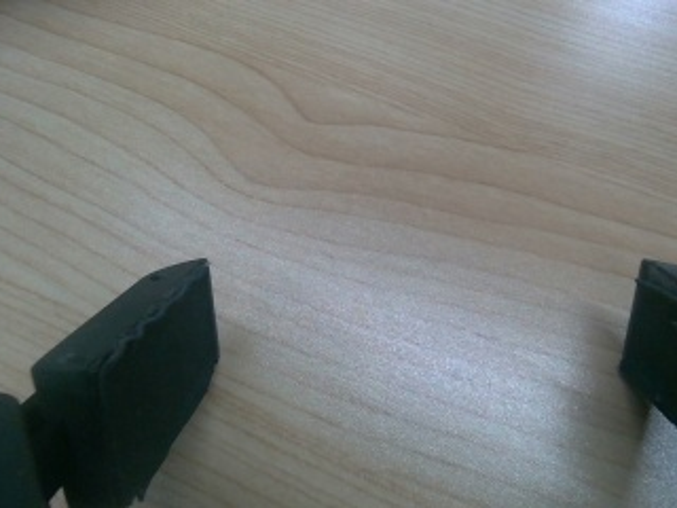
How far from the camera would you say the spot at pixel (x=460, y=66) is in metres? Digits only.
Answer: 0.137
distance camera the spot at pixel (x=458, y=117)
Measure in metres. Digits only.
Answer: 0.128
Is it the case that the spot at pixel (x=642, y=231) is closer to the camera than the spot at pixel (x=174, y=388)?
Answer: No
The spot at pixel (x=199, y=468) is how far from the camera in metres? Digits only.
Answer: 0.091
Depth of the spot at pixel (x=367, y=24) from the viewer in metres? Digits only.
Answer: 0.150
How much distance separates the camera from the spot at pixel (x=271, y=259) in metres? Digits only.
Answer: 0.112
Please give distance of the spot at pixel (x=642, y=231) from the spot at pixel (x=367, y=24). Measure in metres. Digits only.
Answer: 0.105
